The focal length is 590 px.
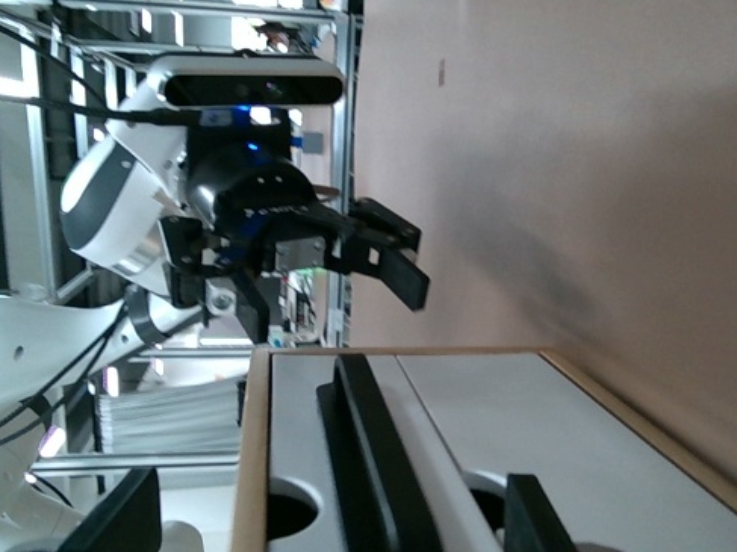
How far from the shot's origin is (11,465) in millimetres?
576

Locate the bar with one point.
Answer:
[373, 498]

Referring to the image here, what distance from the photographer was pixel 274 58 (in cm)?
36.7

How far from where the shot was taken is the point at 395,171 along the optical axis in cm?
92.0

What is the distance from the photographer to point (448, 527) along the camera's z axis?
20.1 centimetres

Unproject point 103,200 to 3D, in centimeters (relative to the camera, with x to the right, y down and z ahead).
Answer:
(-20.5, -5.9, 45.4)

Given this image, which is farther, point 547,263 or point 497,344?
point 497,344

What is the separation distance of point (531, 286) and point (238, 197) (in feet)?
0.743

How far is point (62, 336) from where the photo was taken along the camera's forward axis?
556 mm

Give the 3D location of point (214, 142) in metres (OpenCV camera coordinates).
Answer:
(-0.099, -0.086, 0.378)

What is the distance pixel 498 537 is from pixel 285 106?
0.279m

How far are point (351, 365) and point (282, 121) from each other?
189 mm

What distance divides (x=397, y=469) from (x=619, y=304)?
0.201 m

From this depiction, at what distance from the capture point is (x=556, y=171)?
404mm

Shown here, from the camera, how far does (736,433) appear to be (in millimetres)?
242

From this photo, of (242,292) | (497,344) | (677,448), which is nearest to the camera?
(677,448)

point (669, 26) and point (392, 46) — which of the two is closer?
point (669, 26)

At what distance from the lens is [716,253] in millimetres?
254
